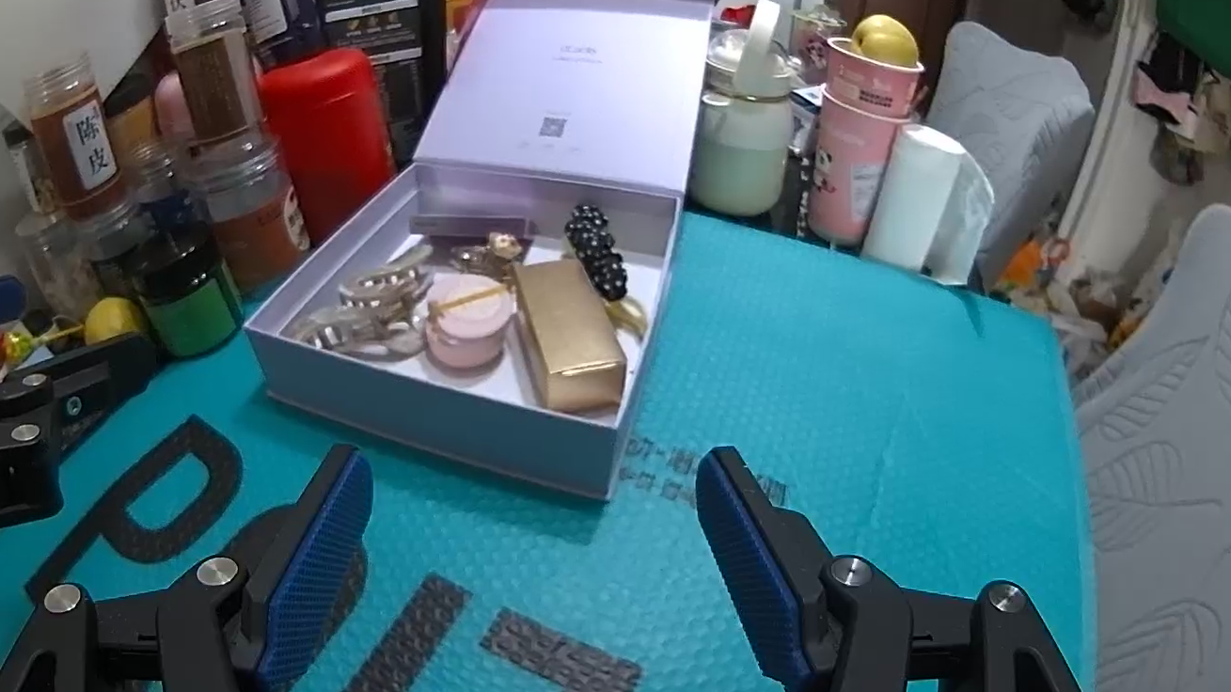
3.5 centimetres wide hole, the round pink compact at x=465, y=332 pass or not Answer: nope
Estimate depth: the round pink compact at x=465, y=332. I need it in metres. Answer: It's about 0.334 metres away.
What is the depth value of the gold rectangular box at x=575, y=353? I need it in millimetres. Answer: Around 310 millimetres.
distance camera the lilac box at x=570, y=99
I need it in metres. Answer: The camera is 0.455 metres from the lilac box at x=570, y=99.
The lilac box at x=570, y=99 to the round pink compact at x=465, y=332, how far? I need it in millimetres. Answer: Around 229 millimetres, point to point.
